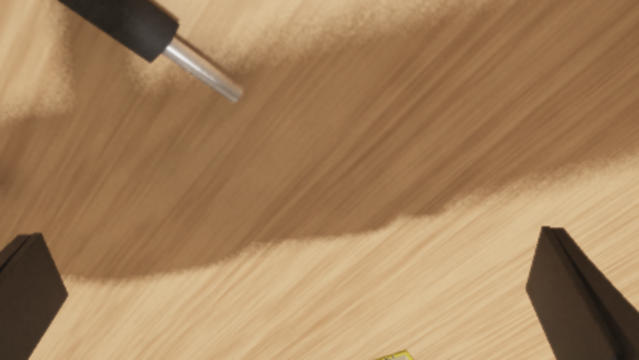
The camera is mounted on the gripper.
For my depth test, please say which of the plug at [119, 11] and pixel [229, 302] is the farther object. Use a full sentence. -> Seen from the camera, of the plug at [119, 11] and pixel [229, 302] the further one is pixel [229, 302].
For my depth test, please say which of pixel [635, 51] and pixel [134, 12] is the farther object. Use a full sentence. -> Seen from the camera, of pixel [635, 51] and pixel [134, 12] the further one is pixel [635, 51].
For my depth test, please say which of pixel [499, 29] and pixel [76, 202] is the farther object. Use a full sentence. -> Seen from the camera, of pixel [499, 29] and pixel [76, 202] the further one is pixel [76, 202].
For my depth test, please say which of pixel [133, 359] and pixel [143, 32] is the farther object. Use a full sentence. -> Seen from the camera, of pixel [133, 359] and pixel [143, 32] the further one is pixel [133, 359].
Compute the norm of the vector from pixel [134, 12] to pixel [499, 29]. Use a full sentence. -> The vector from pixel [134, 12] to pixel [499, 29] has a length of 0.072 metres.
